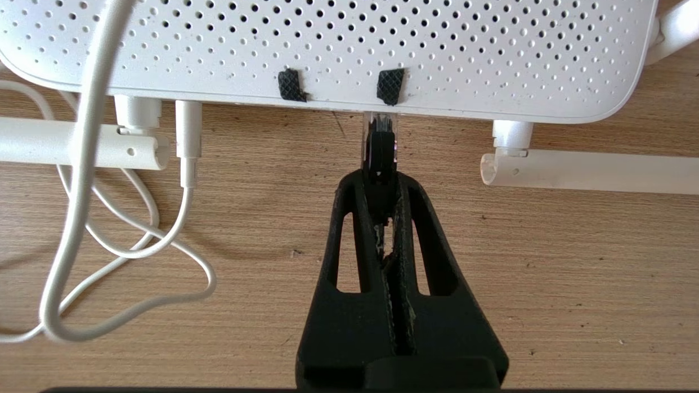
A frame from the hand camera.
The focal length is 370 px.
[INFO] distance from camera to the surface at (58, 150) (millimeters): 121
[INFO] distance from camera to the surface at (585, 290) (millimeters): 181
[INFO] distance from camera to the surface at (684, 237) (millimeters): 180
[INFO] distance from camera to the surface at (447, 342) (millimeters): 72
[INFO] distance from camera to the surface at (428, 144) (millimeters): 158
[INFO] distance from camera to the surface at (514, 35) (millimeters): 114
